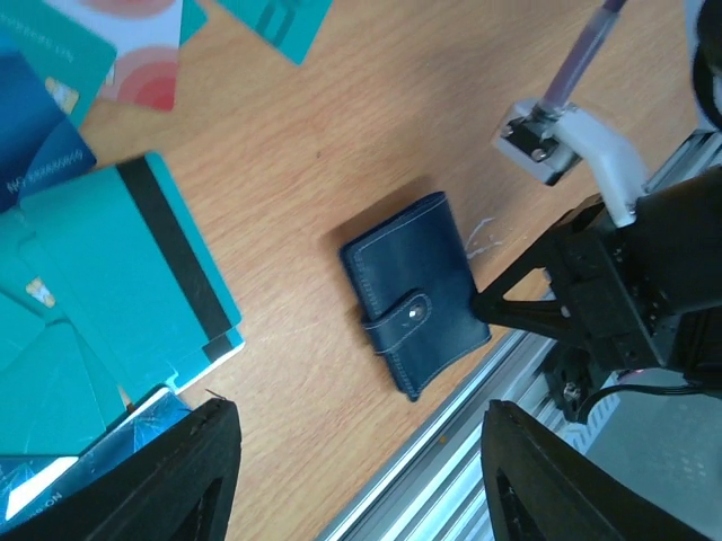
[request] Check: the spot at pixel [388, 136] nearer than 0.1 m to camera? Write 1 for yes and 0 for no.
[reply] 0
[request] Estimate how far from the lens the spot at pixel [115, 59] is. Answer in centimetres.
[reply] 17.3 cm.
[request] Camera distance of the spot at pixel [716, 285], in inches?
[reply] 6.8 in.
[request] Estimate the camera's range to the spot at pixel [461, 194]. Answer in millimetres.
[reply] 287 mm.
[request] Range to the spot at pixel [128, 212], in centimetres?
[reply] 18.0 cm.
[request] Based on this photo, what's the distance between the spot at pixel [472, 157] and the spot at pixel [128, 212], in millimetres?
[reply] 208 mm.
